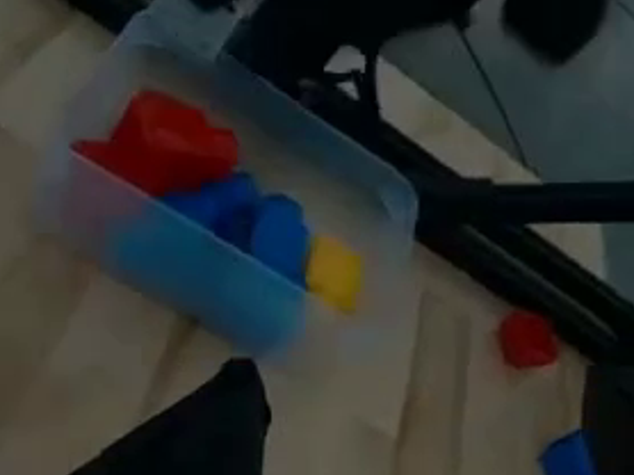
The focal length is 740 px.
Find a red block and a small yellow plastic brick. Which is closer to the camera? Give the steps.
Red block: at (525, 332), depth: about 52.3 cm
Small yellow plastic brick: at (331, 268), depth: about 41.1 cm
Comparison: 41.1 < 52.3
Answer: small yellow plastic brick
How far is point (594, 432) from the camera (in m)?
0.103
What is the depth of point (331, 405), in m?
0.406
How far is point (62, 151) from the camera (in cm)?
31.4
